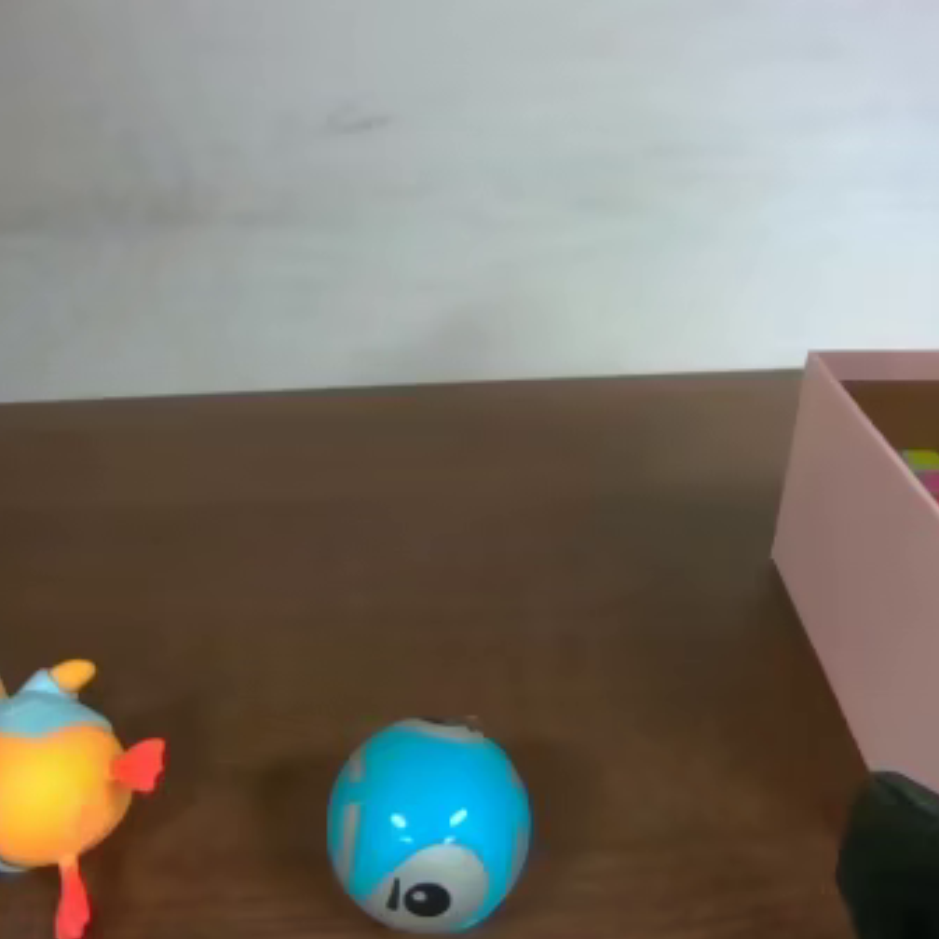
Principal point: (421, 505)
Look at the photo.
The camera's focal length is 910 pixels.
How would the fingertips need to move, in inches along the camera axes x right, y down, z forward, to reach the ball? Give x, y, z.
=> (0.1, 1.8, 5.8)
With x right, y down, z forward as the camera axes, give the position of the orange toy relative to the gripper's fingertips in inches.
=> (-4.6, 1.6, 7.0)
